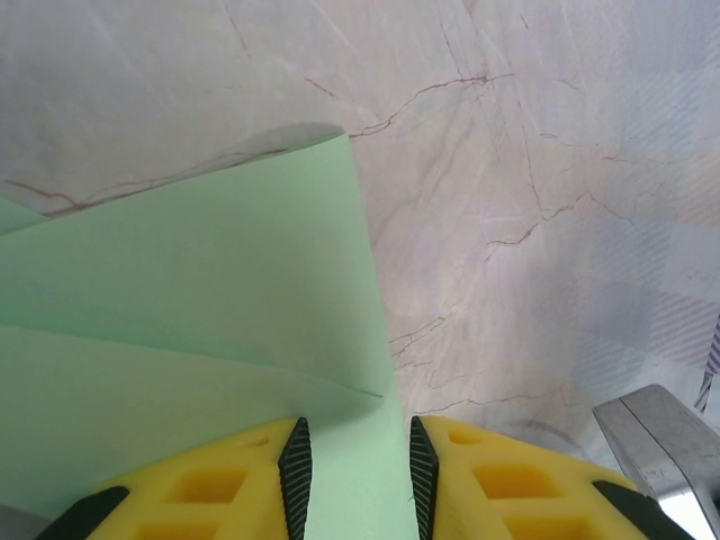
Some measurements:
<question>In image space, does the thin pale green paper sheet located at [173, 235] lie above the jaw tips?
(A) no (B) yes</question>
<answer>B</answer>
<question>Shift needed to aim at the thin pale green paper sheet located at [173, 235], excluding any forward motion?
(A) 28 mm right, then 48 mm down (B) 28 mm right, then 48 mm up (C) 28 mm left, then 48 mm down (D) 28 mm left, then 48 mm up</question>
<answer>D</answer>
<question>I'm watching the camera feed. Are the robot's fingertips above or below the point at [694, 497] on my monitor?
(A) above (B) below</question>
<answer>A</answer>
